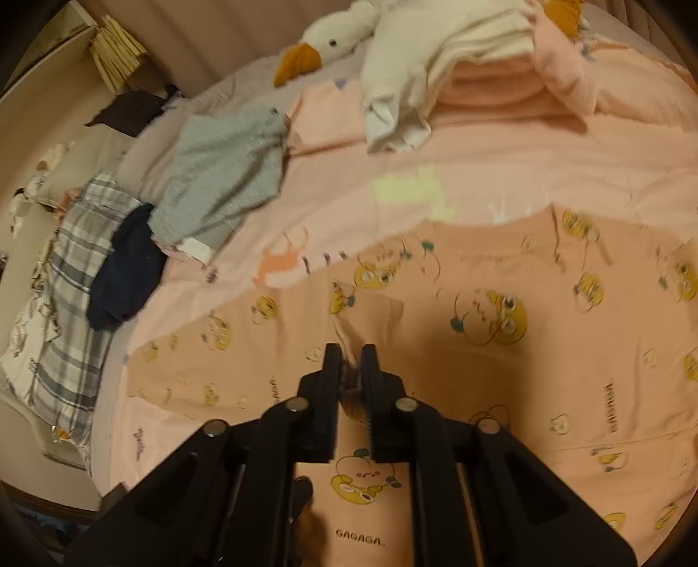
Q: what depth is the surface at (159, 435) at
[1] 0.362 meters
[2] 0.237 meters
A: [2]
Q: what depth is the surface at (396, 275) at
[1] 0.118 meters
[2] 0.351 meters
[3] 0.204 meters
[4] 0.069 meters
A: [3]
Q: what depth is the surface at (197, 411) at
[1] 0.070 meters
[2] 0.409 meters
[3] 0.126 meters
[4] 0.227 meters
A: [4]
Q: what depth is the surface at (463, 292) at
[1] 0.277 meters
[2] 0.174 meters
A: [2]
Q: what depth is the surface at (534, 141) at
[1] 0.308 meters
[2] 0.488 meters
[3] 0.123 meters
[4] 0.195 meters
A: [4]
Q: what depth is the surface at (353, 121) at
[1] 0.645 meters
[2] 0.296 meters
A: [2]
